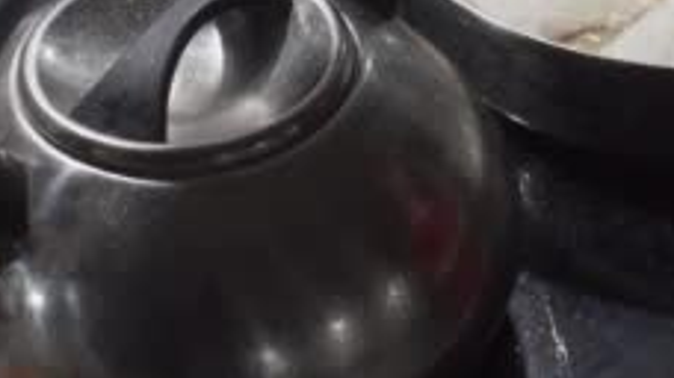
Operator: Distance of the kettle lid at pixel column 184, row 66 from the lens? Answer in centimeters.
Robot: 117.9 centimeters
